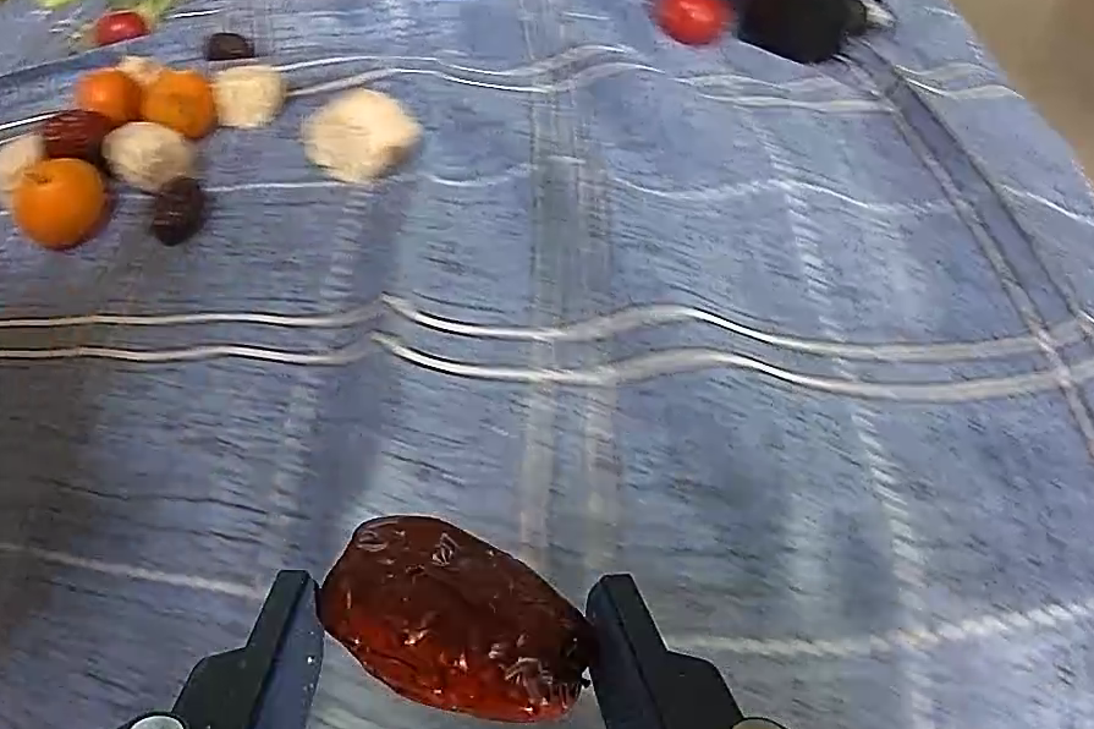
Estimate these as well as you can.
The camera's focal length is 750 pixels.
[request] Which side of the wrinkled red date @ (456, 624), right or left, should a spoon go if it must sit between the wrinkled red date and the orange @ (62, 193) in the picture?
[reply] Left.
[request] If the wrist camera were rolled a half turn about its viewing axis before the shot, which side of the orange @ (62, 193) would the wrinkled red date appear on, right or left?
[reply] Left.
